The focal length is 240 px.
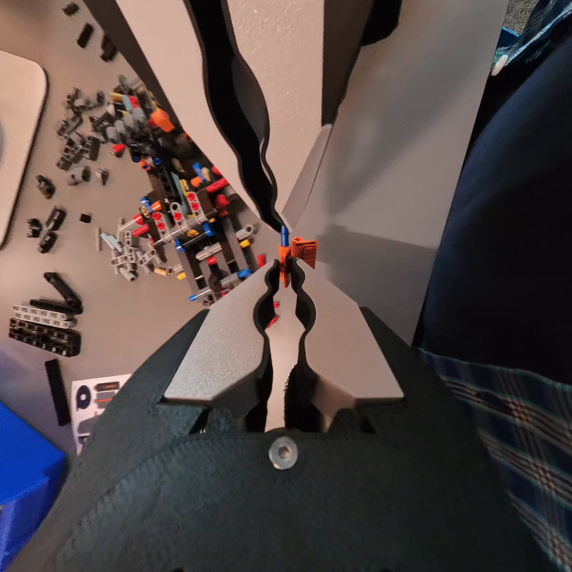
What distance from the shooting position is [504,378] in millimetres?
90

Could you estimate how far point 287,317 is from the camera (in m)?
0.192

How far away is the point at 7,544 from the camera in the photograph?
21.8cm

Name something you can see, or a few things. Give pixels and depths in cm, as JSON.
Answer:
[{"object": "blue pin", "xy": [283, 237], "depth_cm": 13.9}, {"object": "blue box", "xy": [18, 457], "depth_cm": 24.2}, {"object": "white plate", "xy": [18, 139], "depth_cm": 27.7}]

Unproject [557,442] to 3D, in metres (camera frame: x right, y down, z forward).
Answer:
(0.083, 0.047, 0.073)

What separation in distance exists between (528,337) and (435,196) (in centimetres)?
10.8

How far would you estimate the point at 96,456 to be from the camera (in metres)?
0.052

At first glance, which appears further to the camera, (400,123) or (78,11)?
(78,11)

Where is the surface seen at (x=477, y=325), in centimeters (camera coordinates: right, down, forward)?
(9.1, 1.9, 11.3)

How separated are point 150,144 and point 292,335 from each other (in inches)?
7.24

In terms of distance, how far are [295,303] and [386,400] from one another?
130 mm

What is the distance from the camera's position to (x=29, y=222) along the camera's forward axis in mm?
269

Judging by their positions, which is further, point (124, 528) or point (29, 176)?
point (29, 176)

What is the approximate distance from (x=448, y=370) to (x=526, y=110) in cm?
13.3

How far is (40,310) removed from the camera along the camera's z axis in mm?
264

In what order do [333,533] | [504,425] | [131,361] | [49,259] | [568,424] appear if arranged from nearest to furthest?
1. [333,533]
2. [568,424]
3. [504,425]
4. [131,361]
5. [49,259]

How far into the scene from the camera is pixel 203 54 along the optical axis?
72 mm

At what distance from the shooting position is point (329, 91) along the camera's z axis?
2.71 inches
